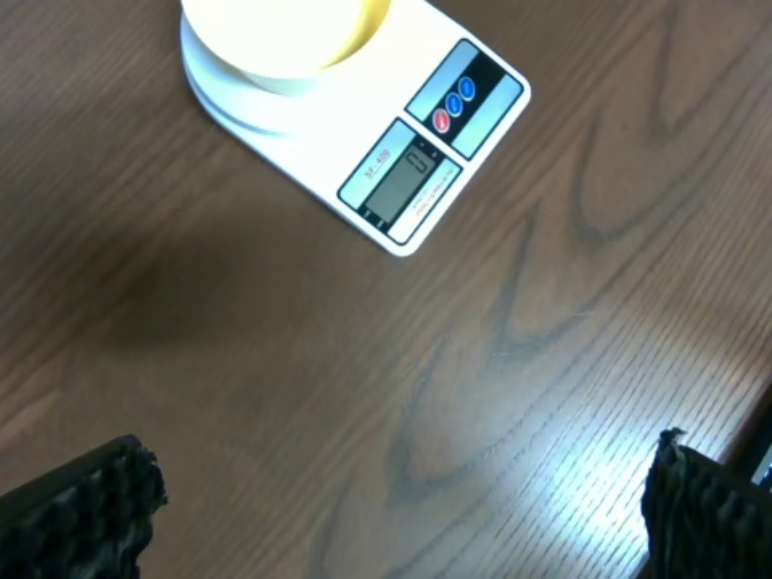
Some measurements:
the scale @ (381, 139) less than 20 inches from the end effector fingertips
(Y/N)
Y
